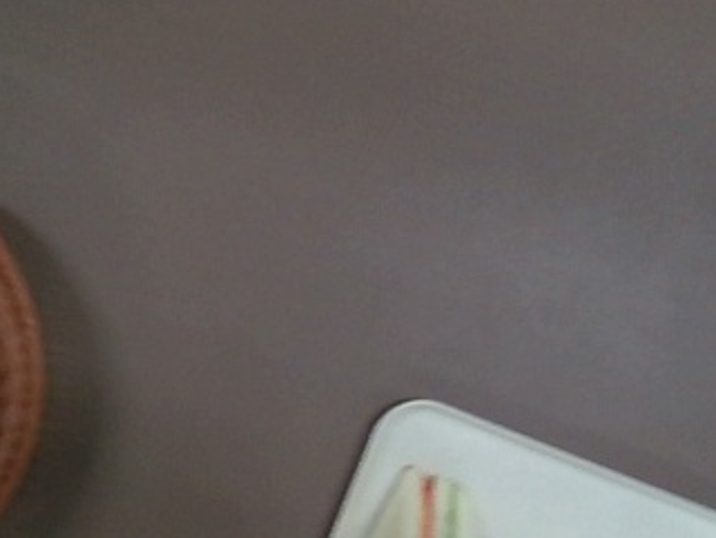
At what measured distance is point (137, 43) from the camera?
0.588 meters

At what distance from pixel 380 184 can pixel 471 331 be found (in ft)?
0.382

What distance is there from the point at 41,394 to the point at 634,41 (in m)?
0.449

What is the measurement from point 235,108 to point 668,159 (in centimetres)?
29.1

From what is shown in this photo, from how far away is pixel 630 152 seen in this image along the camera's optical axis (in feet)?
1.965

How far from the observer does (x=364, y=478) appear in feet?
1.890

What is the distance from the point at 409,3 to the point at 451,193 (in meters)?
0.128

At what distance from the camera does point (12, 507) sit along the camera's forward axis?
56.7 cm

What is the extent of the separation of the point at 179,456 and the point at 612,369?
30.0 centimetres

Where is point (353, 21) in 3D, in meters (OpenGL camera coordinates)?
(-0.004, 0.162, -0.596)

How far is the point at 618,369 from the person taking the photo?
591mm

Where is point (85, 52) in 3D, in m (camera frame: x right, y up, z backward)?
(-0.181, 0.142, -0.586)

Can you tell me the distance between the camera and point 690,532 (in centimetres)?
58.5

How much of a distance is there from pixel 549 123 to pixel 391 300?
0.158 m

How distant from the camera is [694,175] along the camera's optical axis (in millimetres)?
600

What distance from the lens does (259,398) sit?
1.900ft

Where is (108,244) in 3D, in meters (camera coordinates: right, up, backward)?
(-0.168, 0.016, -0.580)

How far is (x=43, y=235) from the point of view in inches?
22.76
